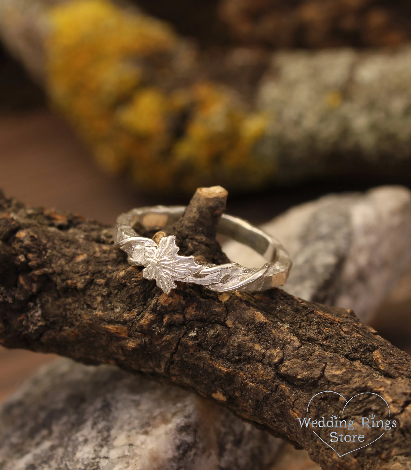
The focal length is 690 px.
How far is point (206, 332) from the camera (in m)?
0.075
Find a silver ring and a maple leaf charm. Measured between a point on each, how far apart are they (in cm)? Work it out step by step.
Silver ring: at (187, 266), depth ≈ 7.6 cm
Maple leaf charm: at (167, 264), depth ≈ 7.4 cm
Difference in the image plane ≈ 0.2 cm
Depth difference = 7.6 − 7.4 = 0.2 cm
Total distance = √(difference in the image plane² + depth difference²) = √(0.2² + 0.2²) = 0.3 cm
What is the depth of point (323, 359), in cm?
7.2
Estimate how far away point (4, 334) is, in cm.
8.1
